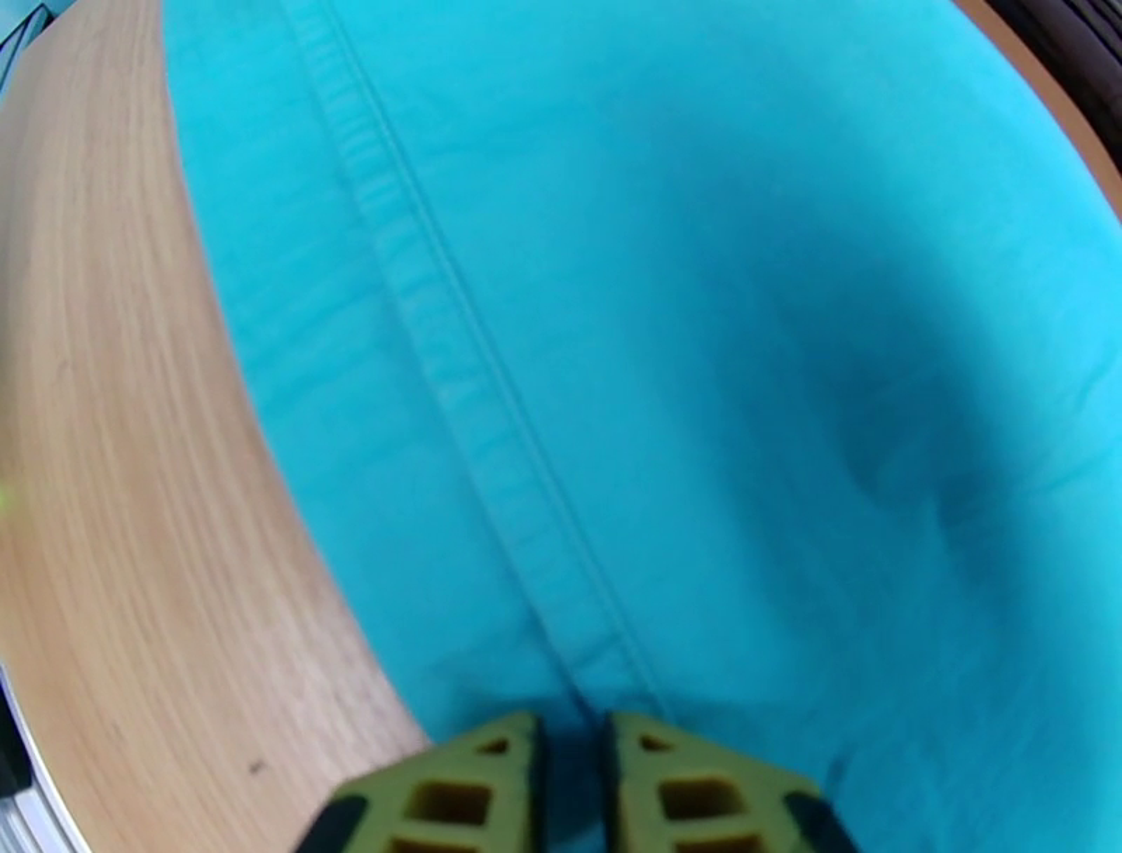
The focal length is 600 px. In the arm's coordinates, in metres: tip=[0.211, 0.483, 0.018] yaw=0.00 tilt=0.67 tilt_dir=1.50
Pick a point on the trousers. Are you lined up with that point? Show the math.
Trousers: pixel (672, 350)
Spot straight below the gripper: (591, 729)
Offset right in the picture ~ 0.015 m
Offset up in the picture ~ 0.066 m
Picture right, in the arm's axes = (cos(yaw), sin(yaw)) = (cos(0.00), sin(0.00)) = (1.000, 0.000)
Picture up, in the arm's axes = (-sin(yaw), cos(yaw)) = (0.000, 1.000)
Move = offset right * picture right + offset up * picture up = 0.015 * (1.000, 0.000) + 0.066 * (0.000, 1.000) = (0.015, 0.066) m
New position = tip + move = (0.211, 0.483) + (0.015, 0.066) = (0.226, 0.549) m
Length of the move = sqrt(0.015**2 + 0.066**2) = 0.068 m
Lined up (within 0.02 m)? 0.068 >= 0.02, so no
